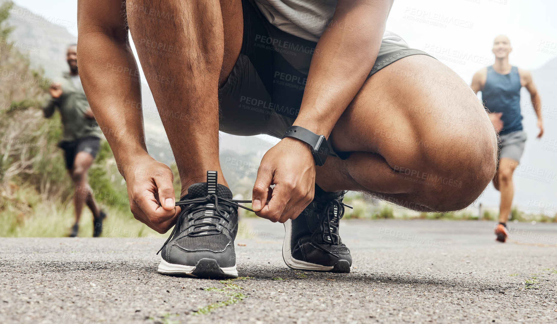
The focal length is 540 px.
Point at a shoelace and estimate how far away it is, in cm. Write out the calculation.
Position in the image: (199, 207)
Opposite edges: (156, 252), (250, 200)
Size in the image = √((250 − 156)² + (252 − 200)²) = 107 px
Physical size ≈ 15.8 cm
Depth = focal length × physical size / size in the image = 540 × 15.8 / 107 = 79.7 cm
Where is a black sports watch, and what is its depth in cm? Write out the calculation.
Position in the image: (312, 142)
Opposite edges: (290, 126), (328, 155)
Size in the image = √((328 − 290)² + (155 − 126)²) = 48 px
Physical size ≈ 7.0 cm
Depth = focal length × physical size / size in the image = 540 × 7.0 / 48 = 78.8 cm
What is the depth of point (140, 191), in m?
0.763
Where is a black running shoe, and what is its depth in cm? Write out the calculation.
Position in the image: (204, 232)
Opposite edges: (190, 276), (216, 172)
Size in the image = √((216 − 190)² + (276 − 172)²) = 107 px
Physical size ≈ 15.3 cm
Depth = focal length × physical size / size in the image = 540 × 15.3 / 107 = 77.2 cm
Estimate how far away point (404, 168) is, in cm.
86.8
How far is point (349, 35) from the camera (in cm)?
87.2
